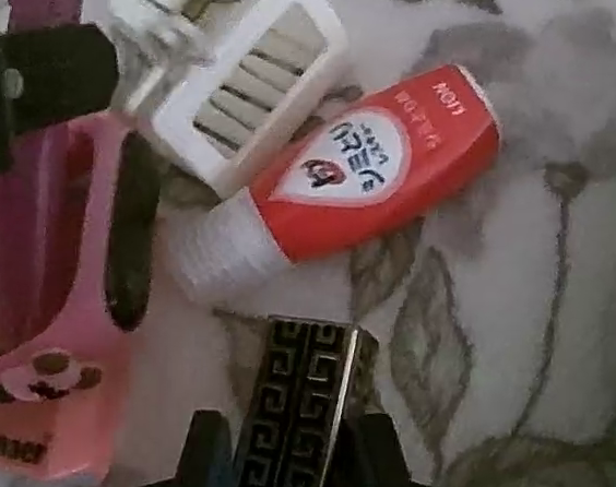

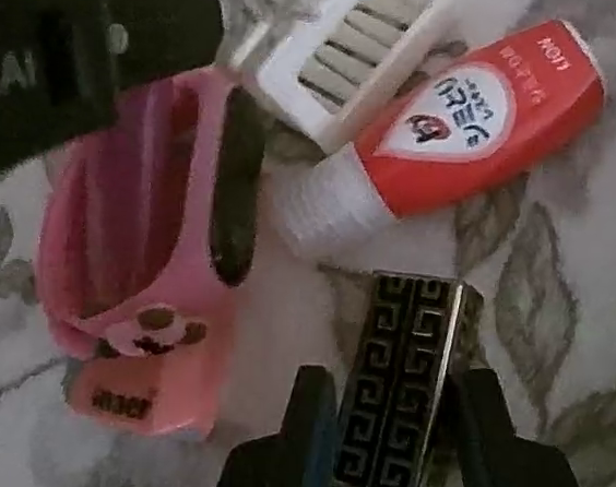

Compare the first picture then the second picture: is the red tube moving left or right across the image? Right
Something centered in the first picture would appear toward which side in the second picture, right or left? Right
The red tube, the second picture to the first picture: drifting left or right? Left
